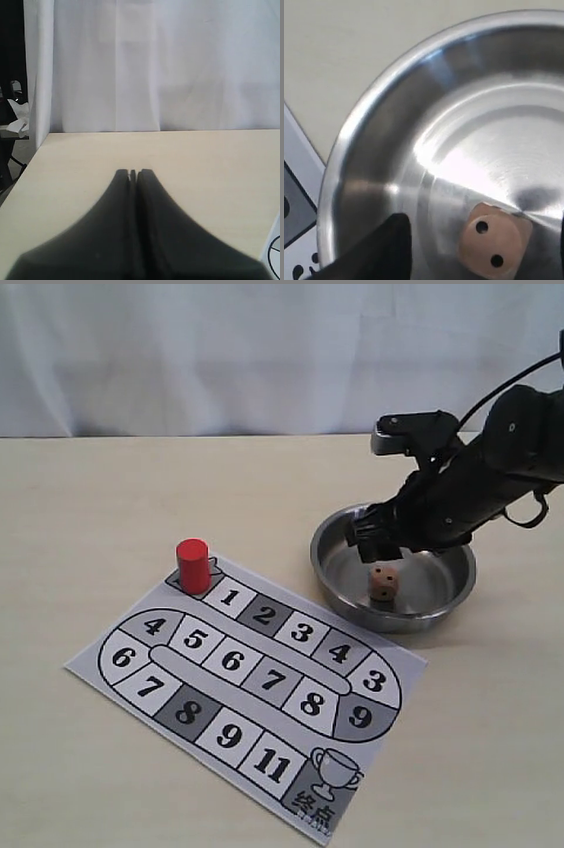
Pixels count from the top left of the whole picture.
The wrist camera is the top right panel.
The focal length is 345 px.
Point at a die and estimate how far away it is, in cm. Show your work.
Location: (494, 242)
Opposite edges: (480, 275), (505, 211)
Apparent size = √((505 - 480)² + (275 - 211)²) = 69 px
Actual size ≈ 2.9 cm
Distance = focal length × actual size / apparent size = 345 × 2.9 / 69 = 14.5 cm
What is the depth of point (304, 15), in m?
0.215
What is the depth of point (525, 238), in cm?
15.5
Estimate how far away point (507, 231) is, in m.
0.149
